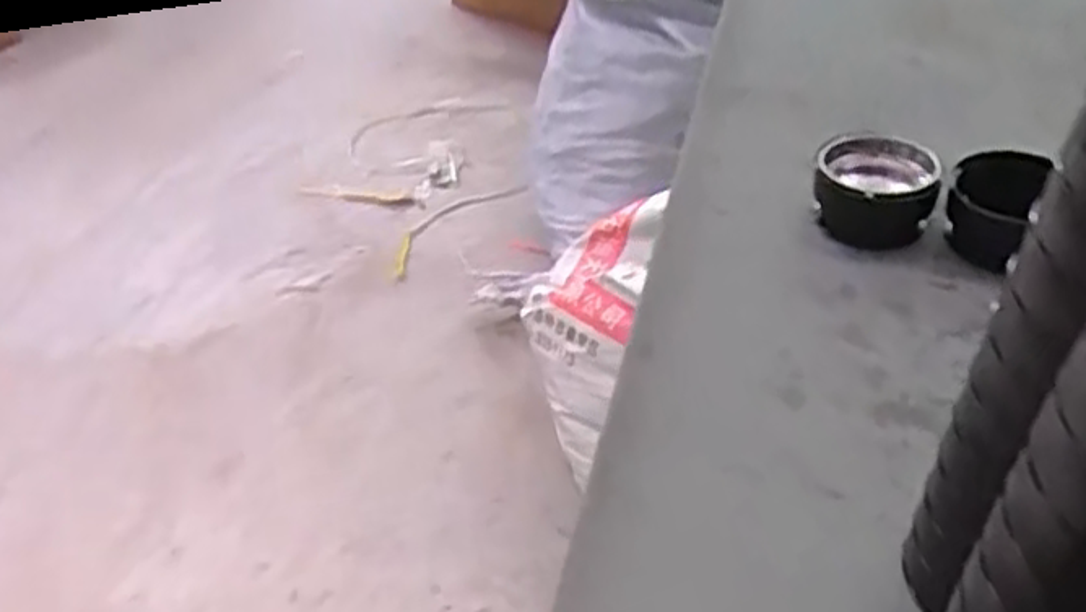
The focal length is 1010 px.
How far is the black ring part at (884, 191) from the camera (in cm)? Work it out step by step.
Edges: (811, 191), (940, 191)
Actual size ~ 6.6 cm
Size in pixels = 940 - 811 = 129 px
Depth = focal length * actual size / size in pixels = 1010 * 6.6 / 129 = 51.7 cm
